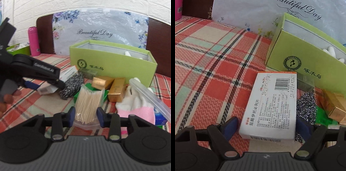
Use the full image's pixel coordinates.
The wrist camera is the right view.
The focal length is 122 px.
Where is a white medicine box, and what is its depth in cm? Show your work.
Position in the image: (271, 107)
Edges: (247, 104), (296, 106)
Size in pixels = √((296 - 247)² + (106 - 104)²) = 49 px
Physical size ≈ 6.0 cm
Depth = focal length · physical size / size in pixels = 122 · 6.0 / 49 = 14.9 cm
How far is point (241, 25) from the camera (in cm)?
34.1
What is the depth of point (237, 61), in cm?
22.7
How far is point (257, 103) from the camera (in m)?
0.150
